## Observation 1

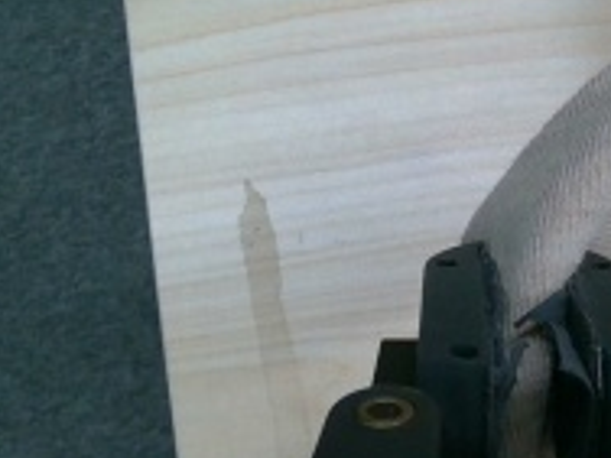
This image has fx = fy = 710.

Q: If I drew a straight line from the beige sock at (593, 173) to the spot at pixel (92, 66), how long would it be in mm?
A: 932 mm
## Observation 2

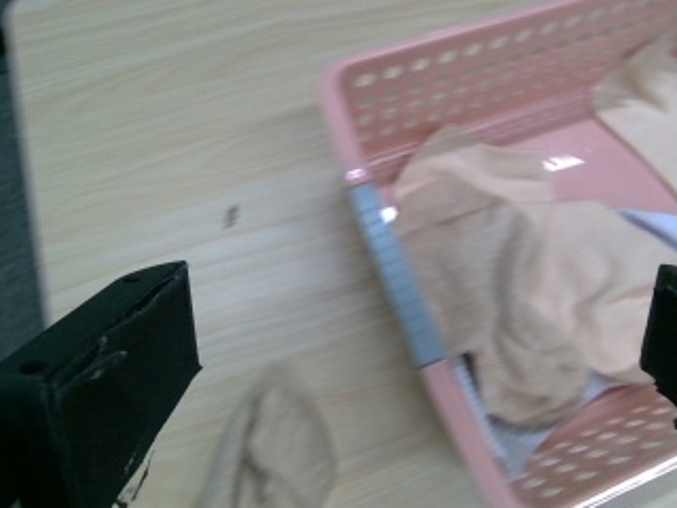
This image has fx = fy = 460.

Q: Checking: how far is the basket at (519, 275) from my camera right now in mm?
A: 248 mm
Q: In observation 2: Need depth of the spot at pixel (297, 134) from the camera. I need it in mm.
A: 301 mm
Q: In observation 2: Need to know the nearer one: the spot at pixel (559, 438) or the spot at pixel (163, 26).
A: The spot at pixel (559, 438)
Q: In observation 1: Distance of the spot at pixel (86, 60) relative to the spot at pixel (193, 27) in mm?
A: 777 mm
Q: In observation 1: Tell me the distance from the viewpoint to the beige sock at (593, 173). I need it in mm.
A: 103 mm
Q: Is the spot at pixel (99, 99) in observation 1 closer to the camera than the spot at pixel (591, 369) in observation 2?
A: No
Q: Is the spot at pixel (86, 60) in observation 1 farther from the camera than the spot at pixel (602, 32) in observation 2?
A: Yes
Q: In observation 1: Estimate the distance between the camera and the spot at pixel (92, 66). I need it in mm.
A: 964 mm
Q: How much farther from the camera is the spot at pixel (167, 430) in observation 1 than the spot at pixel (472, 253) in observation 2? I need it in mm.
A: 575 mm
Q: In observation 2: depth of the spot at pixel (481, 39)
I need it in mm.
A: 228 mm
